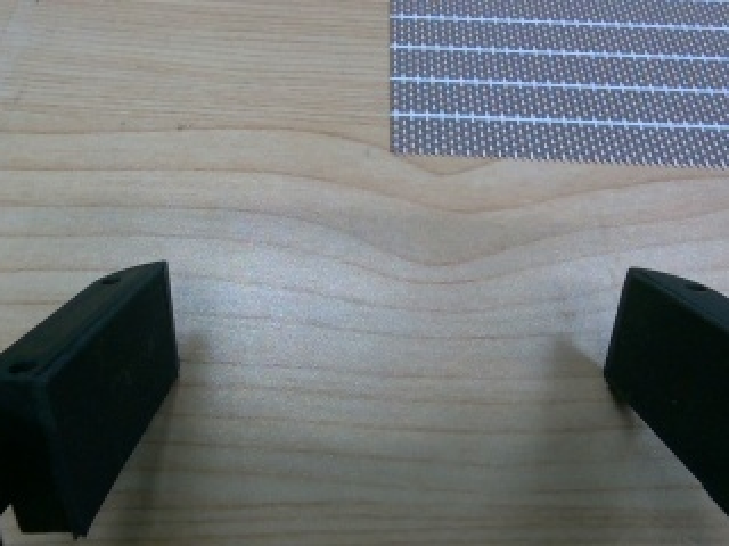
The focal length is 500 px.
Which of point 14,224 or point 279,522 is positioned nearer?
point 279,522

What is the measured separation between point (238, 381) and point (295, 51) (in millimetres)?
95

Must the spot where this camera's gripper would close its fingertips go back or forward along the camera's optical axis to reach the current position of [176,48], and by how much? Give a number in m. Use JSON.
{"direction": "forward", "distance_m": 0.027}

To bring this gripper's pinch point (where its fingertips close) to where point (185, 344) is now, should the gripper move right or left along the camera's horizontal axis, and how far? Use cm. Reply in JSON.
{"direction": "left", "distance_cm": 4.5}

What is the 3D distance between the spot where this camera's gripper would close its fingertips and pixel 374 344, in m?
0.011

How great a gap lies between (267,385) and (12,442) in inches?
1.99

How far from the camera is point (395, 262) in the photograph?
0.116 meters

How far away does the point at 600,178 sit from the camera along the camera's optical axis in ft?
0.414

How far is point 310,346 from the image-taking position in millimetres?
107

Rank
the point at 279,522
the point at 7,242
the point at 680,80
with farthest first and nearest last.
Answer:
the point at 680,80, the point at 7,242, the point at 279,522

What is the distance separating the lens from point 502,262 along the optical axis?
116 millimetres

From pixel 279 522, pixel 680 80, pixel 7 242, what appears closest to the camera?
pixel 279 522

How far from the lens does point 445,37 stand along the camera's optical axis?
14.4cm

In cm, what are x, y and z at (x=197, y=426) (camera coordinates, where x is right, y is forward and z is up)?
(-3.4, 10.0, -3.2)

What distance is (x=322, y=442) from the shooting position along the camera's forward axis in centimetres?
10.0

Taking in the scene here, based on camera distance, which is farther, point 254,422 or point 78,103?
point 78,103

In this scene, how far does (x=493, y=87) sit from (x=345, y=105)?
0.041 metres

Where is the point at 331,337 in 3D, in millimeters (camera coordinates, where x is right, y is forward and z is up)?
(-7, 108, -14)

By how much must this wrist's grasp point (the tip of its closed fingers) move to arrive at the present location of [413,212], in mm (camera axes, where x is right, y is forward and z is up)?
(6, 7, 22)

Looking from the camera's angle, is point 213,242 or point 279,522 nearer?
point 279,522

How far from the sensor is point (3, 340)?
10.6 centimetres

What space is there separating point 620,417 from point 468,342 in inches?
1.34

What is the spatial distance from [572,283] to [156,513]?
0.101 metres

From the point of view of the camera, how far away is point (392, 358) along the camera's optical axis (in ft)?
0.351

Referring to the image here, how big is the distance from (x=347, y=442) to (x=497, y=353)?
37mm

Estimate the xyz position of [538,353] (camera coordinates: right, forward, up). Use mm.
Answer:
(38, 108, -17)

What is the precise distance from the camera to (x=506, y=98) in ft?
0.444
